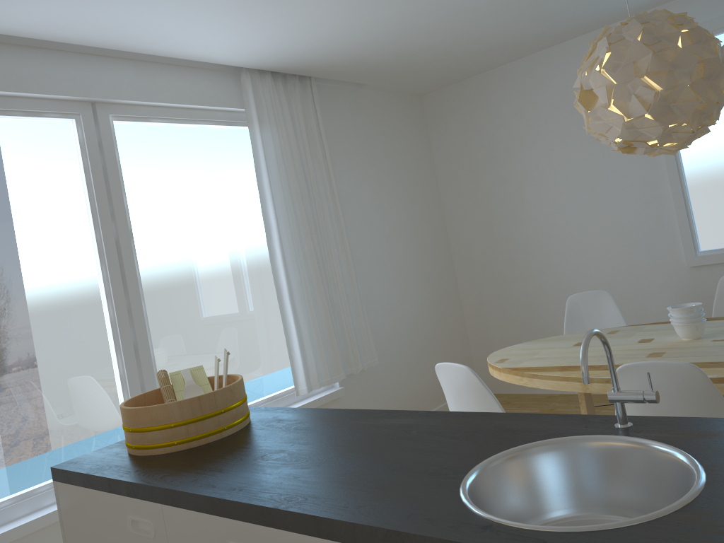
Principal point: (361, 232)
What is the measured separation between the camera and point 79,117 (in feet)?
10.7

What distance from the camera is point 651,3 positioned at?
4219 mm

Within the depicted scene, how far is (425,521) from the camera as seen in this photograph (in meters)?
1.02

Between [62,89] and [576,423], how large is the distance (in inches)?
114

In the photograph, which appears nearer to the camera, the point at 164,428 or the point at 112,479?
the point at 112,479

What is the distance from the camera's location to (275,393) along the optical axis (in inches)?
156

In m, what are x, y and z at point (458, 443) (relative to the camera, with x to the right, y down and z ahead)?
(0.21, 0.47, 1.38)

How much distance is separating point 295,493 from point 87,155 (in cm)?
256

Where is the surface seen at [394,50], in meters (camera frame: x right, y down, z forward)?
(0.22, -1.21, 4.19)

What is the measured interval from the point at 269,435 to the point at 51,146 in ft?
7.08

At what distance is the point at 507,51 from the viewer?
4.73 metres

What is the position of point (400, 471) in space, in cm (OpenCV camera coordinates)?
(8, 49, 128)

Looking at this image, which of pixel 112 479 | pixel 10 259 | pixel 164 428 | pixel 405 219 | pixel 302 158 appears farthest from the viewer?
pixel 405 219

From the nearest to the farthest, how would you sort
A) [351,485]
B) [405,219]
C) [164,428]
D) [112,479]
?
1. [351,485]
2. [112,479]
3. [164,428]
4. [405,219]

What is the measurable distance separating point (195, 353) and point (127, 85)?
154cm

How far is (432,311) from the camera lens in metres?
5.21

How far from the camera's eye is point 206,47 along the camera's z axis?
11.5ft

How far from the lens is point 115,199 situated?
131 inches

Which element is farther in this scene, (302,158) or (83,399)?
(302,158)

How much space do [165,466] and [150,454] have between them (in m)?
0.17

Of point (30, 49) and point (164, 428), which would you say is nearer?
point (164, 428)

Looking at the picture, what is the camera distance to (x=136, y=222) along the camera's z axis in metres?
3.43

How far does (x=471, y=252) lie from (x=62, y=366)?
345cm
